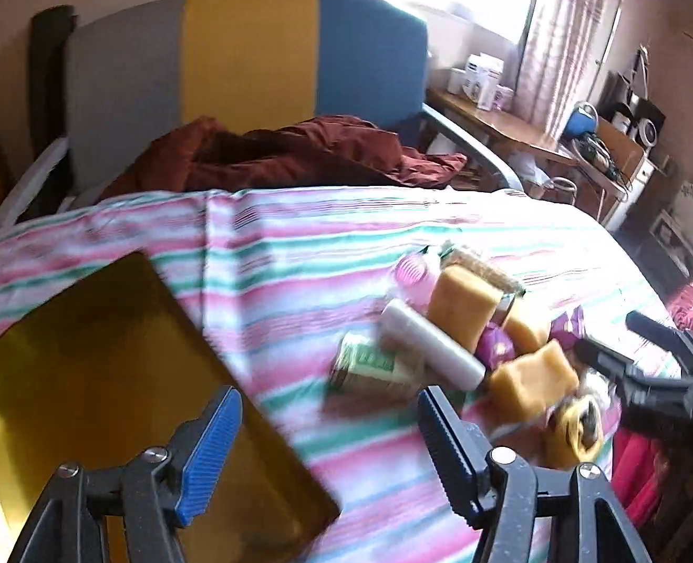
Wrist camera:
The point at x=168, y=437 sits 19.8 cm from the camera.
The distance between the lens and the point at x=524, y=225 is 51.8 cm.
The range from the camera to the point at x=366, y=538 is 17.0 cm.
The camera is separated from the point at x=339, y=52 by 76.5 cm.
